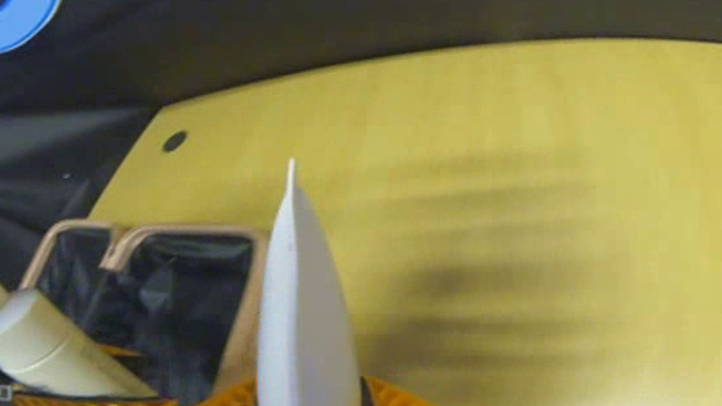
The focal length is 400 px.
> Please tell me the depth of the point at (x=148, y=285) as seen from the camera. Give it in mm. Digits only.
362
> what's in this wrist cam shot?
A pointed white gripper finger over a yellowish wood-look surface, with a tan-rimmed dark tray and a whitish cylindrical object at the lower left and black material behind.
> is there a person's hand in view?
No, no hand visible.
> Estimate how far the counter at (x=578, y=246) lies from the point at (x=148, y=285) in the physical scene. Give it in mm. Digits only.
405
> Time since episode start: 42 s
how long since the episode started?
It's been 42 s since the episode started.
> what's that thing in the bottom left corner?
It's a whitish cylindrical object, possibly a bottle or tube, lying at an angle.
> Camera-to-spot at pixel (x=321, y=57) range? Give it in mm. Digits only.
491
